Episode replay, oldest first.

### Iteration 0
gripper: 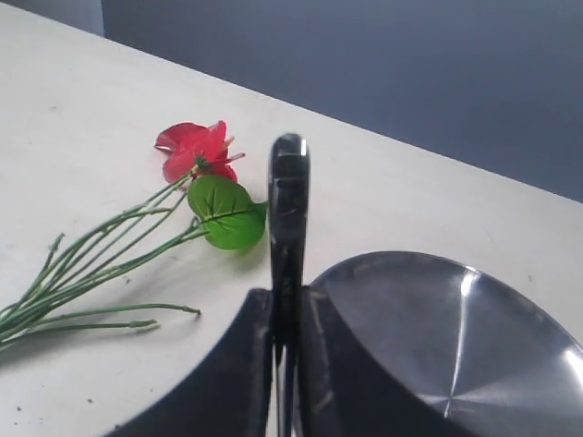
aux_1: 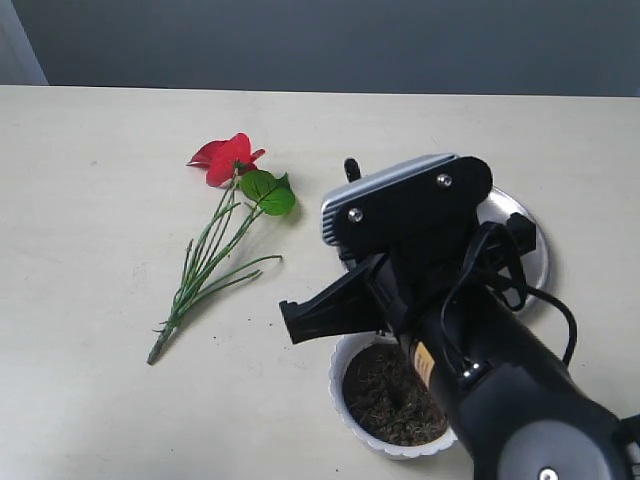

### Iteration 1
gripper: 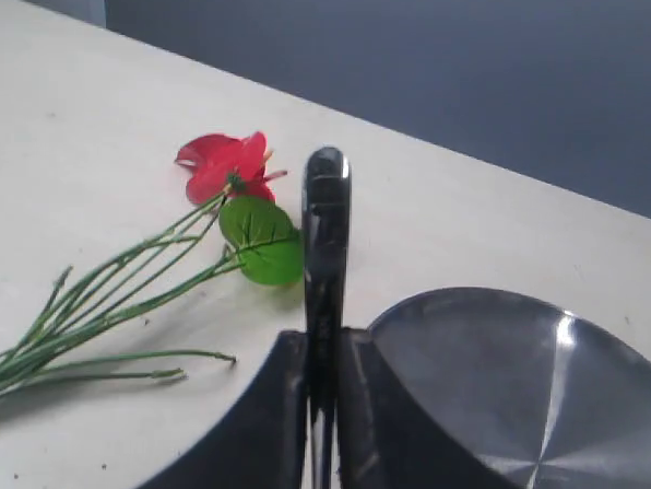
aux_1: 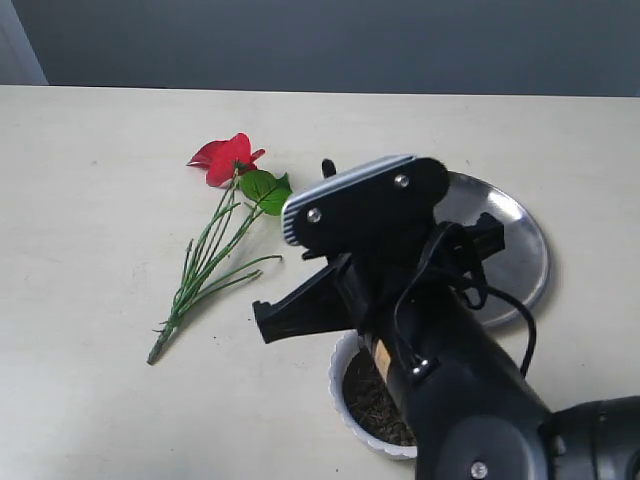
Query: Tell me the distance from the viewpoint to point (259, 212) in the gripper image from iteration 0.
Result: 44.6cm
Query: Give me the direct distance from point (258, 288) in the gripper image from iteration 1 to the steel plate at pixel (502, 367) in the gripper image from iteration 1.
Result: 18.5cm
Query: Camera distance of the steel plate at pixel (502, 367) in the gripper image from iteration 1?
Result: 38.5cm
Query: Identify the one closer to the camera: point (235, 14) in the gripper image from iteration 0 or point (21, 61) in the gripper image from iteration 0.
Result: point (21, 61) in the gripper image from iteration 0
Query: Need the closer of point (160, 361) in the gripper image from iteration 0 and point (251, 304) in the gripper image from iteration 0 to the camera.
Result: point (251, 304) in the gripper image from iteration 0
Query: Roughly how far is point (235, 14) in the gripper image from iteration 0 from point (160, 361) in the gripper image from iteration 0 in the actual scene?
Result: 73.0cm
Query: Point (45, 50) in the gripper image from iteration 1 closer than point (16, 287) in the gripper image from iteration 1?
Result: no
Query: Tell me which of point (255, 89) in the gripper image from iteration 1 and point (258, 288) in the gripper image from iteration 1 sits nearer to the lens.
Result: point (258, 288) in the gripper image from iteration 1
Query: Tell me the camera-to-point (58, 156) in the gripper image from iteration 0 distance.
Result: 47.7cm
